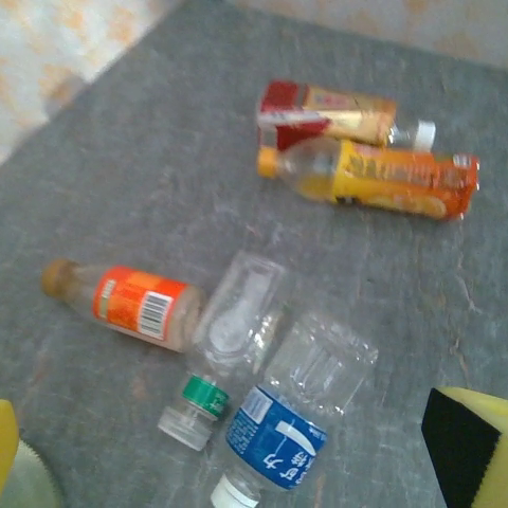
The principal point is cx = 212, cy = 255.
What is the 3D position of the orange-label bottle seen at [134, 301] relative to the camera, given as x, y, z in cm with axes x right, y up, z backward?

-6.5, -3.9, -34.9

